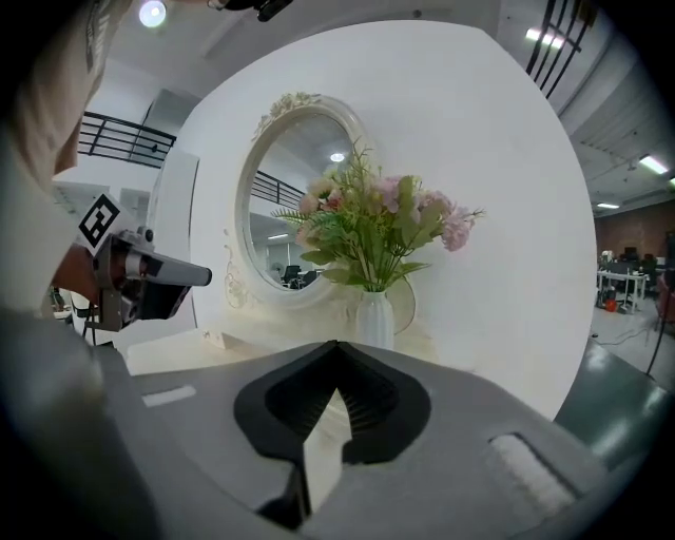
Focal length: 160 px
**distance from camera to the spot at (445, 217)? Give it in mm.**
~163 mm

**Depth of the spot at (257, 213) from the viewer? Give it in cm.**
~52.0 cm

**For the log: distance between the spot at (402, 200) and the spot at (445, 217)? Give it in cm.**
~5.7 cm

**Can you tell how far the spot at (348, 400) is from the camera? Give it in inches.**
~3.5 in

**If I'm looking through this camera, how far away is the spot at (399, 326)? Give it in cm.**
~29.5 cm

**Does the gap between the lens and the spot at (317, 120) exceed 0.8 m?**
no

